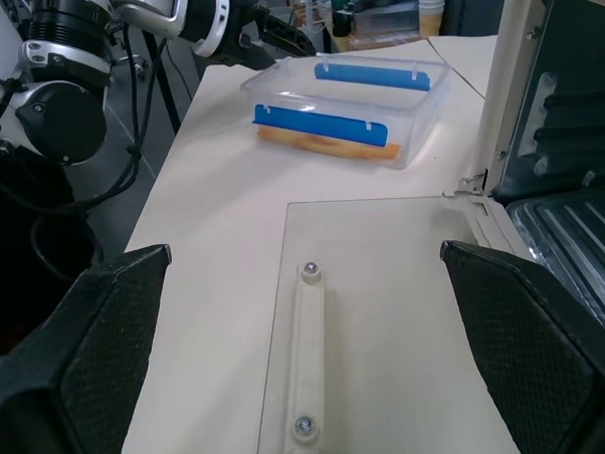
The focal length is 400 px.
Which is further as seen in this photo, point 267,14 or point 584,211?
point 267,14

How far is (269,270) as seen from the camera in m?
0.297

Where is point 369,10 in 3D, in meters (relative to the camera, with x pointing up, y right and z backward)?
(0.632, 0.194, -1.148)

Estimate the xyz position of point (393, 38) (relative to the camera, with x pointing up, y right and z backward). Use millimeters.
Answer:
(548, 263, -1149)

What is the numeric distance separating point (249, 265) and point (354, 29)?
3.685 feet

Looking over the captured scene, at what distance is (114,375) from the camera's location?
0.221ft

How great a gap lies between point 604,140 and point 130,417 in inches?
12.32

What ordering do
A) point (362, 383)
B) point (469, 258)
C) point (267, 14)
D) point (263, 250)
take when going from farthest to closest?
point (267, 14)
point (263, 250)
point (362, 383)
point (469, 258)

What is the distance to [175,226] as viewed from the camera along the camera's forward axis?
1.153 feet

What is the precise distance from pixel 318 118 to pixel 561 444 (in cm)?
34.7

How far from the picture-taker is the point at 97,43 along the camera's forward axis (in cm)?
32.2

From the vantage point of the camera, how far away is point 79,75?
315mm

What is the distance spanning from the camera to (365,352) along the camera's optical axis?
0.783 ft

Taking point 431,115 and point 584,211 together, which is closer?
point 584,211

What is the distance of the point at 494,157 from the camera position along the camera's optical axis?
0.274 metres

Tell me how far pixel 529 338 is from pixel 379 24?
4.141ft

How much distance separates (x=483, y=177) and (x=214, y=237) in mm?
216

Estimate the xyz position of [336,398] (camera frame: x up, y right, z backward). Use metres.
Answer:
(-0.094, 0.018, -0.219)

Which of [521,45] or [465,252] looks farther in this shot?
[521,45]

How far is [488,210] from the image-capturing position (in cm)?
27.9

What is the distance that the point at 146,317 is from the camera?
83 mm

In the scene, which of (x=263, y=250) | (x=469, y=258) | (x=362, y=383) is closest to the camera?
(x=469, y=258)

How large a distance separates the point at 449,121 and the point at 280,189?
8.68 inches
